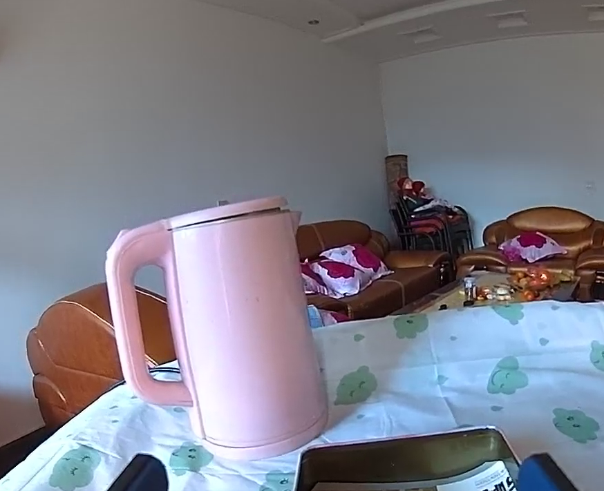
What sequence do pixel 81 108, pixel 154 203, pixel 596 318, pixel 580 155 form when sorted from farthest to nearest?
pixel 580 155 → pixel 154 203 → pixel 81 108 → pixel 596 318

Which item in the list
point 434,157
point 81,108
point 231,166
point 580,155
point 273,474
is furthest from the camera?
point 434,157

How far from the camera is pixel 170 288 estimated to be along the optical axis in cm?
36.2

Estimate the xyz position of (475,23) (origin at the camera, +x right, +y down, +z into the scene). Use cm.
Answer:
(164.7, -236.7, 364.7)

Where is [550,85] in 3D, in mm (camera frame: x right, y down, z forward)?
(2496, -1829, 3682)

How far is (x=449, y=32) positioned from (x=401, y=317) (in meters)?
4.369

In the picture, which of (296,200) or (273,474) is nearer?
(273,474)

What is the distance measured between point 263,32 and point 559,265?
3.207m

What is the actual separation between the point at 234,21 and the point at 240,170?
53.98 inches

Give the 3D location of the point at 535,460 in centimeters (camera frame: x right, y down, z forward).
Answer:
(6.0, 5.3, 8.5)

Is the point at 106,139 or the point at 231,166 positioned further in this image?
the point at 231,166

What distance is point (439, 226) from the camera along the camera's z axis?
13.188 feet

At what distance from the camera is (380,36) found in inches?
161.06

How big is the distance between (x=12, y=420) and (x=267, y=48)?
341.2cm

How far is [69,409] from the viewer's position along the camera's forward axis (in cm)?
155.0

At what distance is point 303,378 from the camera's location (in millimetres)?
383

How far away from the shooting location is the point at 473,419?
352 mm

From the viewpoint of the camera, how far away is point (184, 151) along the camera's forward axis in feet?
9.377

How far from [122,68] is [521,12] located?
11.316 feet

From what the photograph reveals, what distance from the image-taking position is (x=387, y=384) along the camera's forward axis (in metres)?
0.454

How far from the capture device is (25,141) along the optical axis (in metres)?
2.005

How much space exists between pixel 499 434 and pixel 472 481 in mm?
45

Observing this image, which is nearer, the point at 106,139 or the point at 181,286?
the point at 181,286
